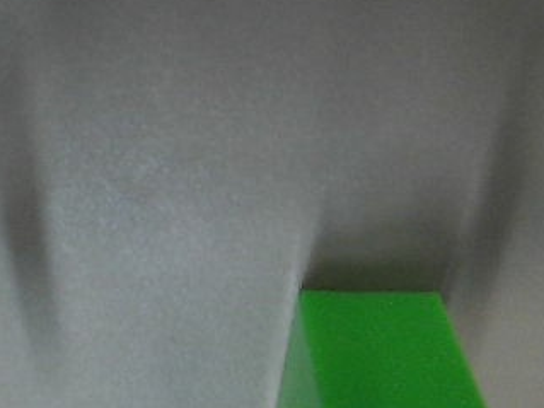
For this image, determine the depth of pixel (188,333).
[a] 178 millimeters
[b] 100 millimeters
a
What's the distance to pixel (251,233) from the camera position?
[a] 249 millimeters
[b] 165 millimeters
b
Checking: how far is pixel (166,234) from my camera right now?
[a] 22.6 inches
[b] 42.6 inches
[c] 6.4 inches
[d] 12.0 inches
c
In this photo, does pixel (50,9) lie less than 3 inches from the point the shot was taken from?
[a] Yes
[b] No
b
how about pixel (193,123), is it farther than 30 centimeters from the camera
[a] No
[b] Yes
a
